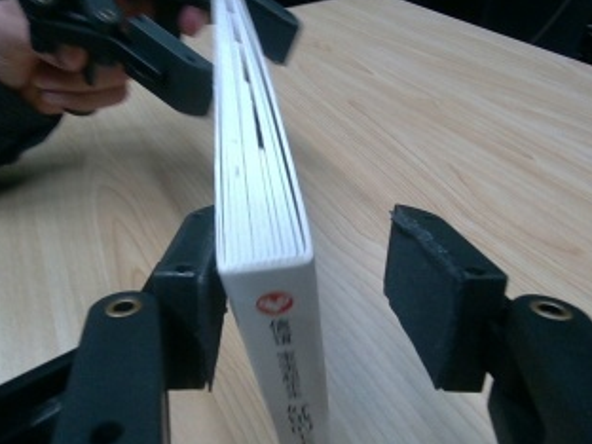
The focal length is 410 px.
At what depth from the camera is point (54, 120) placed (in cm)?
25.5

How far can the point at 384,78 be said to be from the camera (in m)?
0.410

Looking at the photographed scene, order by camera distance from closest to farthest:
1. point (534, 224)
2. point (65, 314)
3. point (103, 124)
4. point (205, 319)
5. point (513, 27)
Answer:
point (205, 319) → point (65, 314) → point (534, 224) → point (103, 124) → point (513, 27)

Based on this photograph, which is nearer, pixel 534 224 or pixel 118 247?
pixel 118 247

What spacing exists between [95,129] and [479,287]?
344 millimetres

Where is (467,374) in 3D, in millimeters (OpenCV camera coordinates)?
(33, 29, 81)

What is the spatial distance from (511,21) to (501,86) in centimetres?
112.5

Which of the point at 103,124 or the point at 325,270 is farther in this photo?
the point at 103,124

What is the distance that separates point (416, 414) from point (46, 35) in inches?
9.47

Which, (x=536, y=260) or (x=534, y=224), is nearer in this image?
(x=536, y=260)

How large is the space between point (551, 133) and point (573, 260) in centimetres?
14.2

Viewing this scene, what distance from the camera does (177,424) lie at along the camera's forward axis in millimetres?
168

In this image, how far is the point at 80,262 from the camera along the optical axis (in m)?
0.230

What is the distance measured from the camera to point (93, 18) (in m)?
0.181

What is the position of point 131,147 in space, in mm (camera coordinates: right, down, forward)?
(-131, -60, 320)

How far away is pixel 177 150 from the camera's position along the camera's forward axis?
31.6 centimetres

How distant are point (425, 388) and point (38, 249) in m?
0.224

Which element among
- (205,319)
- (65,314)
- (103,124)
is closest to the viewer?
(205,319)

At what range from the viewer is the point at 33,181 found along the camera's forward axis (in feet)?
0.933

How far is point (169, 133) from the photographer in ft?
1.099

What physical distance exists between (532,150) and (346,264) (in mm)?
188

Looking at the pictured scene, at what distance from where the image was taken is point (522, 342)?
0.065 meters

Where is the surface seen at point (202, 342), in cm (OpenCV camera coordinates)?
(-1.7, 2.1, 7.2)
